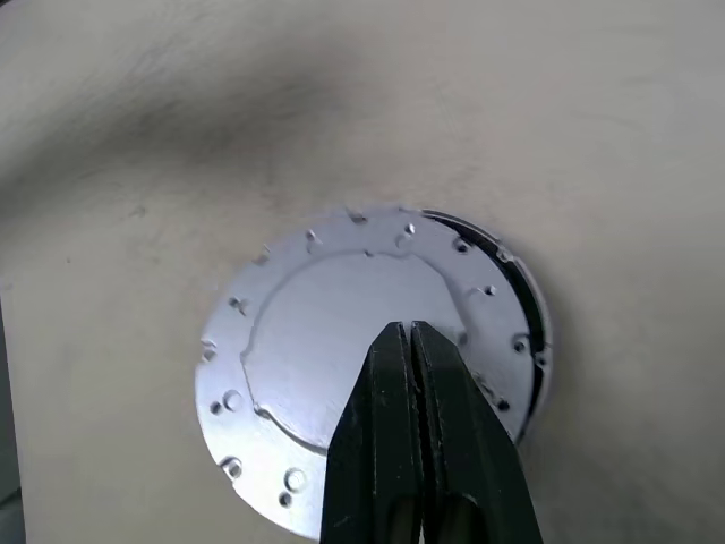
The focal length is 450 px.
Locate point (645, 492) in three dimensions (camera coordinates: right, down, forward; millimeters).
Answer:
(71, 54, 107)

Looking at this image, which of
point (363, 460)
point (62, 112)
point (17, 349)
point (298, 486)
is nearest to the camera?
point (363, 460)

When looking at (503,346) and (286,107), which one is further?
(286,107)

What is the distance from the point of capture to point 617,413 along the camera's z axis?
116 millimetres

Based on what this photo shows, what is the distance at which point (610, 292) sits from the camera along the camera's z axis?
0.435 ft

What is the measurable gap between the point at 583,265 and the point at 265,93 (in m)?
0.177

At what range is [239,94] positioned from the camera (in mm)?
240

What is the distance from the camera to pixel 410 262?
0.115 metres

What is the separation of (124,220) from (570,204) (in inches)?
7.83

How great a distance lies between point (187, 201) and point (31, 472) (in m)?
0.125

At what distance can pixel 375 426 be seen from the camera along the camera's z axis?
0.215ft

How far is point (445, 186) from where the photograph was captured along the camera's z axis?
0.172 meters

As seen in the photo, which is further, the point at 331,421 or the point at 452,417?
the point at 331,421

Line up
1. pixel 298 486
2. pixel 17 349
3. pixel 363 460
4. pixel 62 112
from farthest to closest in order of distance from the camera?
pixel 62 112, pixel 17 349, pixel 298 486, pixel 363 460

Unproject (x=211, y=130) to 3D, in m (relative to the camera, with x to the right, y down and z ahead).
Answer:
(-0.076, -0.074, 0.232)

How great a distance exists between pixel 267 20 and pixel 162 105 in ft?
0.267

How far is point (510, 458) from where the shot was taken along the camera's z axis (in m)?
0.063

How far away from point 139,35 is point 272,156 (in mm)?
189

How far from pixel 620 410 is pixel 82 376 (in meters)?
0.190

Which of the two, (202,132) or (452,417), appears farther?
(202,132)

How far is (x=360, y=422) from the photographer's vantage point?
0.069m

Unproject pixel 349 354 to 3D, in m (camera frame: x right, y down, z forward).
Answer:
(-0.001, 0.020, 0.107)

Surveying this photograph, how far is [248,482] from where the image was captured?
101mm
